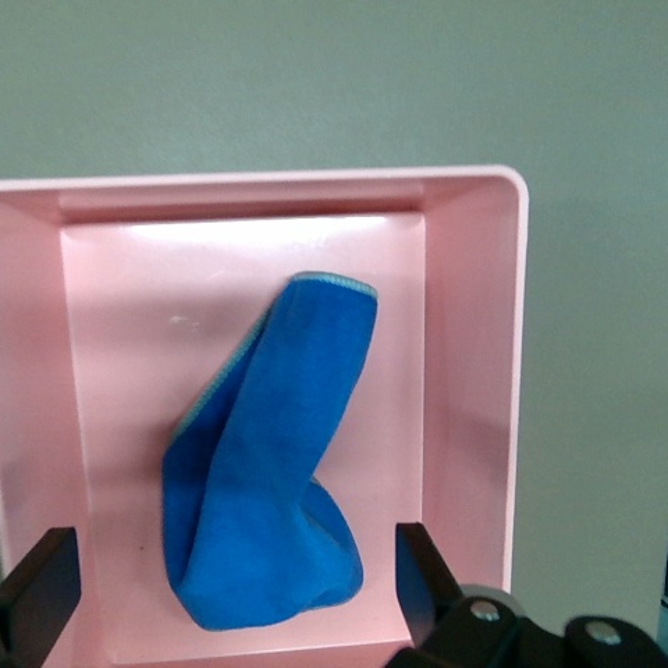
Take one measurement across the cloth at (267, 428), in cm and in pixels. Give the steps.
True size ≈ 20.9 cm
Edges: (257, 626), (274, 300)
Size in the image = √((274 - 257)² + (626 - 300)²) = 326 px
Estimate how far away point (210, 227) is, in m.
0.320
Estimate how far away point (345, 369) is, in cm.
28.8
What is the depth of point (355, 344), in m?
0.290
